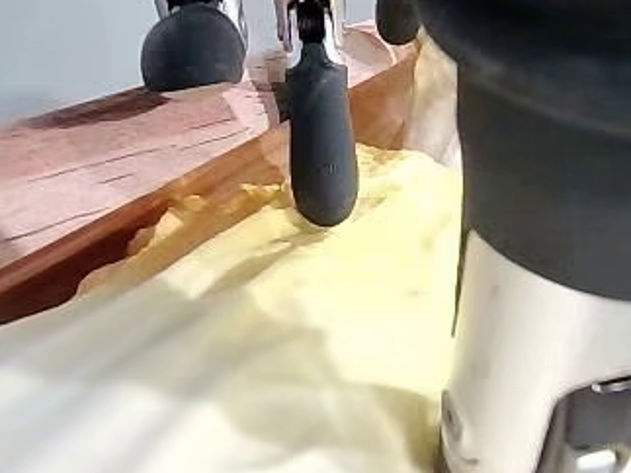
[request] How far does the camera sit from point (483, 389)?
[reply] 8.0cm.
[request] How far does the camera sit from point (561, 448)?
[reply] 7.9cm.
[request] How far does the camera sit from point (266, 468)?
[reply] 10.5cm.
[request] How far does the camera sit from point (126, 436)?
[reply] 10.3cm.
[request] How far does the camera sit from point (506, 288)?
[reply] 6.9cm.
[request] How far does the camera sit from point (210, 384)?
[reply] 11.2cm.
